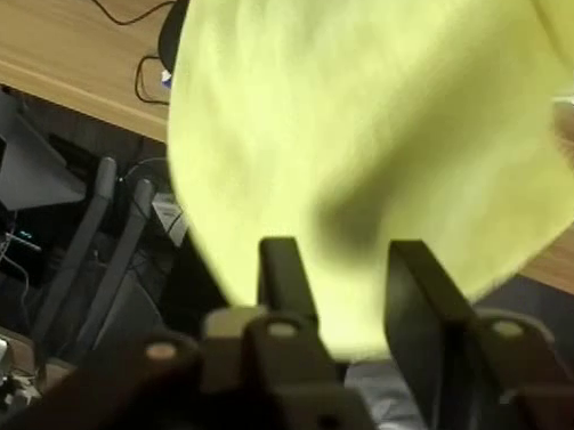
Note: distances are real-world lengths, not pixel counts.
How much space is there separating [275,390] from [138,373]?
0.02 m

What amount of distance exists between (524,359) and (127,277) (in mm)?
3141

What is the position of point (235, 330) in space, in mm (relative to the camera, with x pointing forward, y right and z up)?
(138, -9, -19)

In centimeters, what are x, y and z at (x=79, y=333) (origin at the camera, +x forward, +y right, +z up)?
(292.3, -73.9, -42.2)

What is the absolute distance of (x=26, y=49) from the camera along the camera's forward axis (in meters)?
1.22

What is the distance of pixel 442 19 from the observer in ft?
0.59

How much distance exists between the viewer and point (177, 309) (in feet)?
8.21

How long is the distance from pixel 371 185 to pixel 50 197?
1931 millimetres

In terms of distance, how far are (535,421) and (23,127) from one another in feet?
6.21

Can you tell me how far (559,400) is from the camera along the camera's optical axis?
0.353ft

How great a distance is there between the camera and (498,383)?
0.386 ft

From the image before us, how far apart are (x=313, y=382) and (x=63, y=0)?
3.541 feet

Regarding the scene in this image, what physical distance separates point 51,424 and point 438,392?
0.224 feet

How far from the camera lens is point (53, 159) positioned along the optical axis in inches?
77.51

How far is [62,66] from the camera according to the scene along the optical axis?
4.036 ft

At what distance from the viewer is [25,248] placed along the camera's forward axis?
9.117 ft

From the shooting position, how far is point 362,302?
0.623ft

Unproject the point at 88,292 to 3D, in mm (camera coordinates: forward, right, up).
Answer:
(3033, -733, -287)
